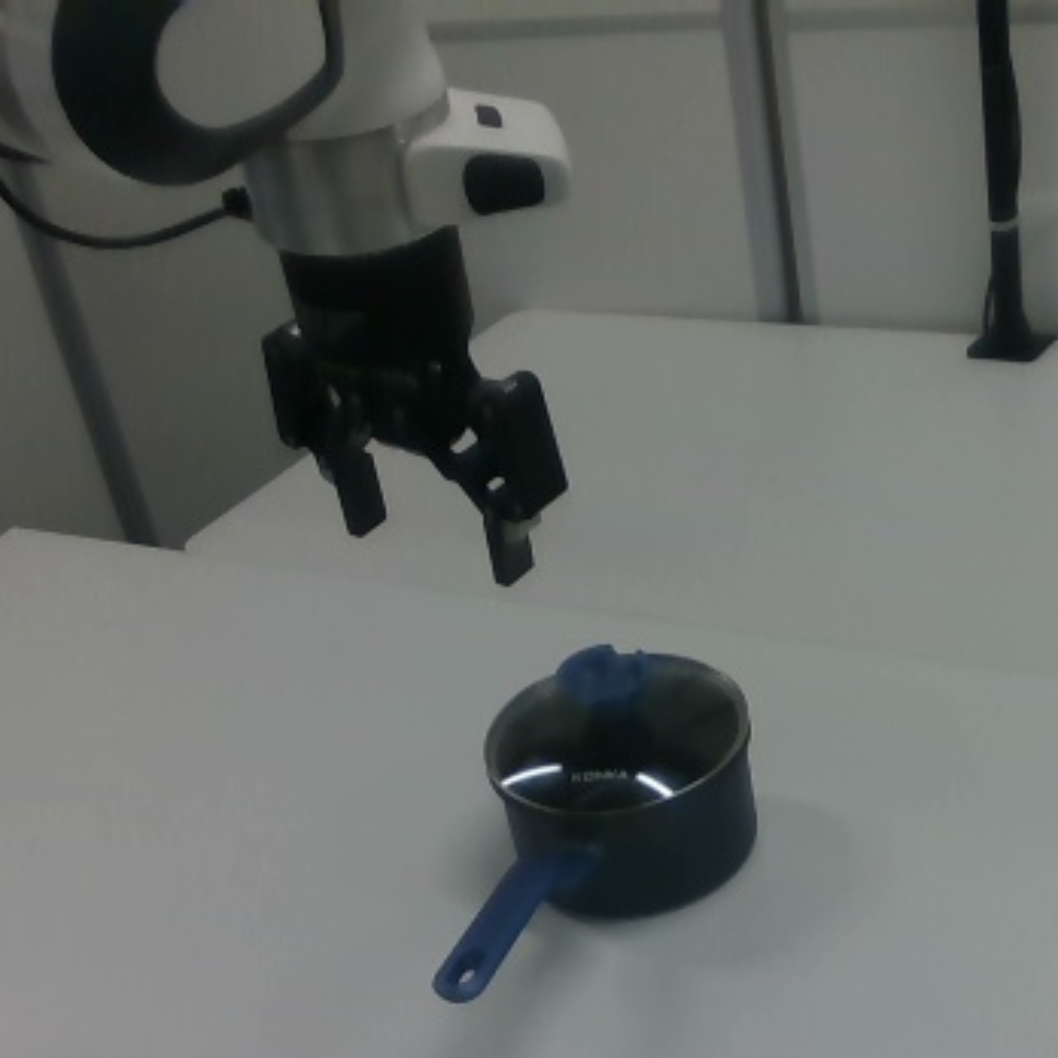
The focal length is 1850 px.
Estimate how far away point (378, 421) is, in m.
0.828
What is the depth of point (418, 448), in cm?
82.4
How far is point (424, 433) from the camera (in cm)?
80.6
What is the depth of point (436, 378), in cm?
79.0
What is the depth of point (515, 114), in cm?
76.4
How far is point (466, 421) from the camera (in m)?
0.820
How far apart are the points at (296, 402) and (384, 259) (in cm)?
11.8
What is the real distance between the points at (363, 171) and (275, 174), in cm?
3.5
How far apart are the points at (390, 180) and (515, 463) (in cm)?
12.8
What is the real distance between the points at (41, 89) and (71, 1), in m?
0.033
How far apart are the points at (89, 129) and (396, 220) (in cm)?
13.9
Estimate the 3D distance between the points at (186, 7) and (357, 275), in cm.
15.1
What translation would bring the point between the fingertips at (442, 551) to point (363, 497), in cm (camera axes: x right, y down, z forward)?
-3.9, -2.7, 0.8
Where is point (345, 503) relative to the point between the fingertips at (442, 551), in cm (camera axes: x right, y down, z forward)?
-4.7, -2.3, 0.1
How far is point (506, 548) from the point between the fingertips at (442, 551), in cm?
5.3
